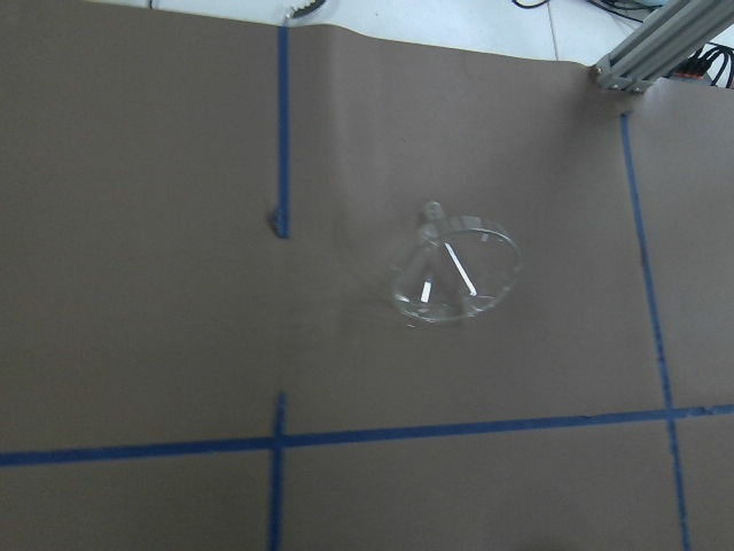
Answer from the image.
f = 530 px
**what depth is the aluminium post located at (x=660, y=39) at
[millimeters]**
I'd estimate 561 millimeters.

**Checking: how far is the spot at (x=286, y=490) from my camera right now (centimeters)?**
Approximately 43.0 centimeters.

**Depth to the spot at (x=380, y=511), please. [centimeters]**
Its depth is about 44.5 centimeters.

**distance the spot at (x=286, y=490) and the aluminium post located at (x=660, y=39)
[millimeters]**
Best guess: 581 millimeters.

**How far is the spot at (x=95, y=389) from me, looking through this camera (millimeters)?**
412 millimeters.

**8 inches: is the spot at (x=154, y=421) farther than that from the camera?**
Yep.

